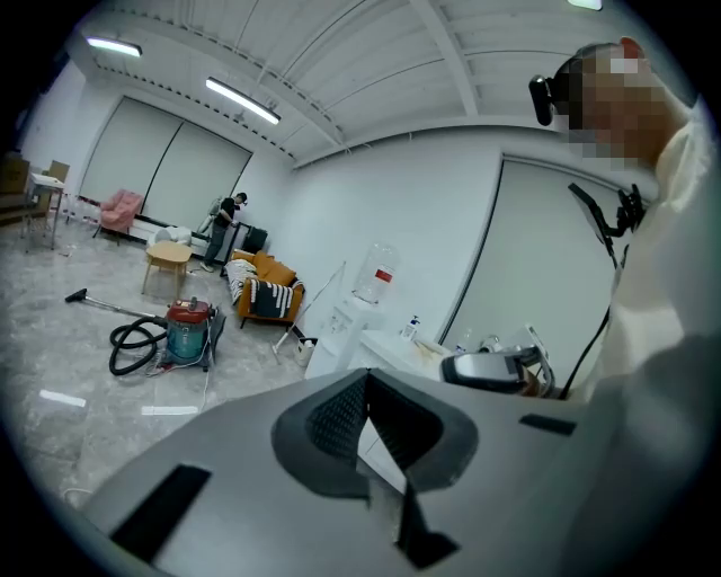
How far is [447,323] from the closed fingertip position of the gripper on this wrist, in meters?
1.209

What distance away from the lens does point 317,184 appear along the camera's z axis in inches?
100.16

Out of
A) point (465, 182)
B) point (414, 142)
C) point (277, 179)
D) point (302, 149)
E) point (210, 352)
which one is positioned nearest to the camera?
point (210, 352)

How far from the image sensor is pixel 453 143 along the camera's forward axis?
122.7 cm

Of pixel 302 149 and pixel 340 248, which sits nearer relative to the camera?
pixel 340 248

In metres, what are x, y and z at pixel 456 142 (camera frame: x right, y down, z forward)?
(0.884, -1.392, 1.207)

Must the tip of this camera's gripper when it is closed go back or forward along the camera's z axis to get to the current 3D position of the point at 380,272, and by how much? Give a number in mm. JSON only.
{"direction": "forward", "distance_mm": 1066}

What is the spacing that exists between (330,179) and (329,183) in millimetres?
62

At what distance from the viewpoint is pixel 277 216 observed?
10.889ft

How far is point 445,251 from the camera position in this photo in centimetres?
114.9

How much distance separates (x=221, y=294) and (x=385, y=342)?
7.979ft

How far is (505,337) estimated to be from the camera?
36.36 inches

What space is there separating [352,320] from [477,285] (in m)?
0.934

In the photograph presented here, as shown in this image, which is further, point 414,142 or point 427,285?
point 414,142

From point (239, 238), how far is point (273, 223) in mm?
950

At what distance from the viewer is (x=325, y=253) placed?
198.6 centimetres

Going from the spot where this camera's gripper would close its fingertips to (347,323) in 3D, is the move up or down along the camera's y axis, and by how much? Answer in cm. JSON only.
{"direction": "down", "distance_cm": 19.2}

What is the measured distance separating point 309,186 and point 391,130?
5.723 ft

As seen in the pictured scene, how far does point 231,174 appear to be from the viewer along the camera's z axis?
2.701 metres

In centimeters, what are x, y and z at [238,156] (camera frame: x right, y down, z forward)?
(-269.0, -285.5, 261.9)

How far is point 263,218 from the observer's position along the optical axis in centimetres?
331.4

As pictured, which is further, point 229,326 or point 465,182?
point 229,326

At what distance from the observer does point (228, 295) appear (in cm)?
208.0

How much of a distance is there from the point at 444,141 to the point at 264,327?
9.298 feet

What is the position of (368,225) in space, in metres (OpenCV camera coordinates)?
(0.052, -0.628, 1.644)

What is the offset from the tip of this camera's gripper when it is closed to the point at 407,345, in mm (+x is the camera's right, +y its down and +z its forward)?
(247, 279, 850)

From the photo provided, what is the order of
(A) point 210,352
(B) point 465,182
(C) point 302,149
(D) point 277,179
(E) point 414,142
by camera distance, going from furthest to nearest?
(D) point 277,179
(C) point 302,149
(E) point 414,142
(B) point 465,182
(A) point 210,352
